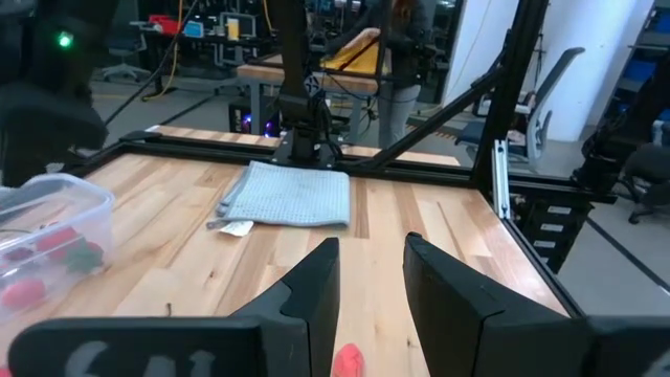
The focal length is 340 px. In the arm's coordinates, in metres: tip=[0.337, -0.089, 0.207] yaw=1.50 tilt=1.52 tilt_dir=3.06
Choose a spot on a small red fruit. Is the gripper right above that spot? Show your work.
Small red fruit: pixel (24, 293)
Spot straight below the gripper: below the image
Gap right in the image: about -0.286 m
Gap up in the image: about 0.163 m
Image right, in the arm's axes = (cos(yaw), sin(yaw)) = (cos(1.50), sin(1.50)) = (0.071, 0.997)
Image up, in the arm's axes = (-sin(yaw), cos(yaw)) = (-0.997, 0.071)
Move = gap right * image right + gap up * image up = -0.286 * (0.071, 0.997) + 0.163 * (-0.997, 0.071) = (-0.183, -0.274) m
Goal = tip + move = (0.337, -0.089) + (-0.183, -0.274) = (0.154, -0.363) m
Distance to move = sqrt((-0.183)^2 + (-0.274)^2) = 0.329 m
Lined up (within 0.02 m)? 0.329 >= 0.02, so no
